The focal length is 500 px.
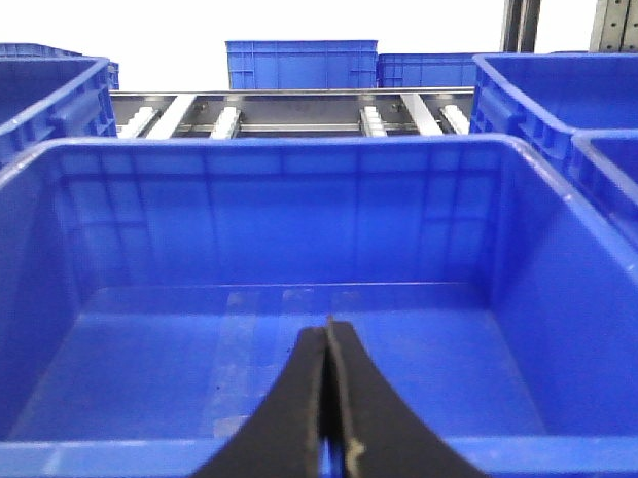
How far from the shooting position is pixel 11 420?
37.6 centimetres

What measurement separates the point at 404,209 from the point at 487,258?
0.092 meters

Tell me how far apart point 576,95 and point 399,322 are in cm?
44.6

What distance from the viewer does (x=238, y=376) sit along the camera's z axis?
0.418 m

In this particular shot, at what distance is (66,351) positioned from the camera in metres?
0.443

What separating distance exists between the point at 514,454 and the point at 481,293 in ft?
1.013

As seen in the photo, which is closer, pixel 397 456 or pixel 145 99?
pixel 397 456

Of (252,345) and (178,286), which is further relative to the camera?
(178,286)

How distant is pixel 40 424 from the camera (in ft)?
1.251

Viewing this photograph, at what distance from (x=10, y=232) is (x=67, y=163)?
0.087 metres

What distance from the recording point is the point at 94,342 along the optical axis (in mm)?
451

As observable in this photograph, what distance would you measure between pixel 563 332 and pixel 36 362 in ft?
1.307

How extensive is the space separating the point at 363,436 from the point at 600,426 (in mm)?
298

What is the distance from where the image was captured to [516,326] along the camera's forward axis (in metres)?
0.421

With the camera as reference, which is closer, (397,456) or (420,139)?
(397,456)

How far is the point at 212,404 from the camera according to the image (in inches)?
15.64

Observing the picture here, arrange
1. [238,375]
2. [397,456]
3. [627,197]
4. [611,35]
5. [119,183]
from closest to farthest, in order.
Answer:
[397,456] → [627,197] → [238,375] → [119,183] → [611,35]

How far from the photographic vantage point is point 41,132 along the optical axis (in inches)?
20.64

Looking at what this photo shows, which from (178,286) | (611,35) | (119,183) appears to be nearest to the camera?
(119,183)

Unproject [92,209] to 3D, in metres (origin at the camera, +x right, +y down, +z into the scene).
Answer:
(-0.208, -0.027, 0.466)

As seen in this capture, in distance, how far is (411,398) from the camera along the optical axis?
39.7 cm

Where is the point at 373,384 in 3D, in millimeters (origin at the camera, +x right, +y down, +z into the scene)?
(9, 25, 87)

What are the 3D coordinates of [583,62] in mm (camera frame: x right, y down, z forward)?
(352, -235, 665)
